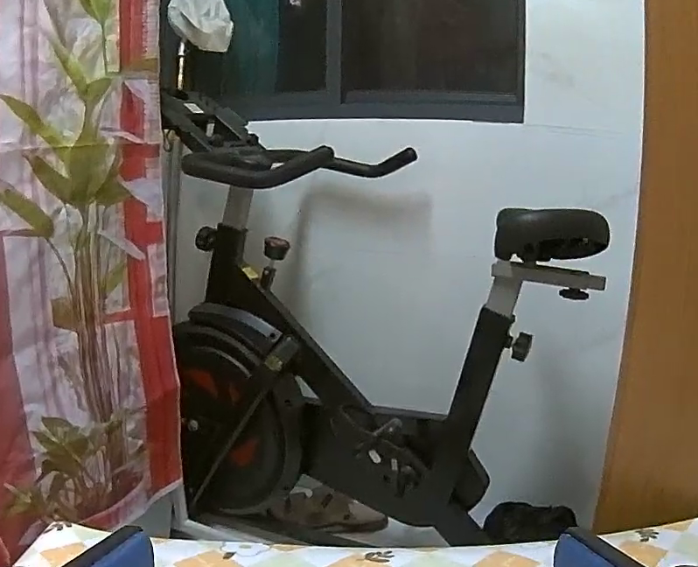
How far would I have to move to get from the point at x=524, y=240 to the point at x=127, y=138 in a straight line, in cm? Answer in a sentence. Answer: The distance is about 63.2 cm.
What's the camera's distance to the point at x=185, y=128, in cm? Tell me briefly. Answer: Depth: 116.1 cm.
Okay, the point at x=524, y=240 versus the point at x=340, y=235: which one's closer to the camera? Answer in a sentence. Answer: The closer one is the point at x=524, y=240.
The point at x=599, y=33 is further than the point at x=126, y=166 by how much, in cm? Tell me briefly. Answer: 25.8 cm farther.
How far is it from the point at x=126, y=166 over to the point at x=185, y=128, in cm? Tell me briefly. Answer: Approximately 20.2 cm.
